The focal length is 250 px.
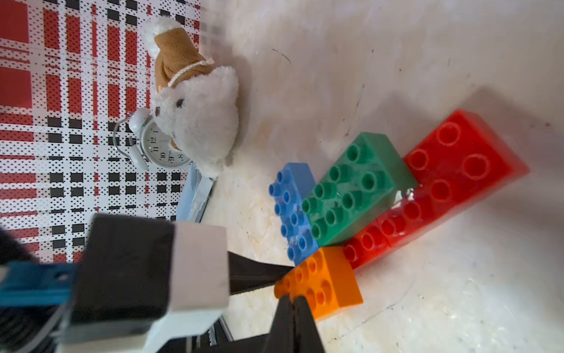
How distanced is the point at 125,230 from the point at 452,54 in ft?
0.539

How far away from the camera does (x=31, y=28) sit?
48.7cm

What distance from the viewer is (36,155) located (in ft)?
1.726

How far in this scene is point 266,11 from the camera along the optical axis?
0.291m

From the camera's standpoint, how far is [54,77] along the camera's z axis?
0.518m

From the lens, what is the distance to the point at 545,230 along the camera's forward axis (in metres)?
0.098

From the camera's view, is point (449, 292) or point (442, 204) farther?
point (449, 292)

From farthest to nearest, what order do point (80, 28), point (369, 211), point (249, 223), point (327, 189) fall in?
1. point (80, 28)
2. point (249, 223)
3. point (327, 189)
4. point (369, 211)

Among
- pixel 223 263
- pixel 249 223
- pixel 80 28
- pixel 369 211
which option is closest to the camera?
pixel 223 263

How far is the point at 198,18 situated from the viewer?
639 millimetres

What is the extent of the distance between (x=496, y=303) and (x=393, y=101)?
0.109m

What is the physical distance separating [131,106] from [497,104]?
683 mm

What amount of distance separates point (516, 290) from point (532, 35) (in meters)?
0.100

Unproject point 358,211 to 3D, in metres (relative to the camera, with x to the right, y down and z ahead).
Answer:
(0.038, 0.016, 0.121)

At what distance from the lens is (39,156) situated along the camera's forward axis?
1.736 ft

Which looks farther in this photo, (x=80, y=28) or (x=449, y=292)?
(x=80, y=28)

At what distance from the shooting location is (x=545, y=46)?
0.317ft

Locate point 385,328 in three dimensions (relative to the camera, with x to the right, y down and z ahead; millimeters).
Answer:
(67, 91, 160)

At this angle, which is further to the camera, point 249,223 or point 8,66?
point 8,66

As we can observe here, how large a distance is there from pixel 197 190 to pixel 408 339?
395 mm

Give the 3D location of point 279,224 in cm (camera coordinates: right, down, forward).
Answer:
(-0.2, 4.8, 26.8)

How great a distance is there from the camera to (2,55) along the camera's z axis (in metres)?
0.473
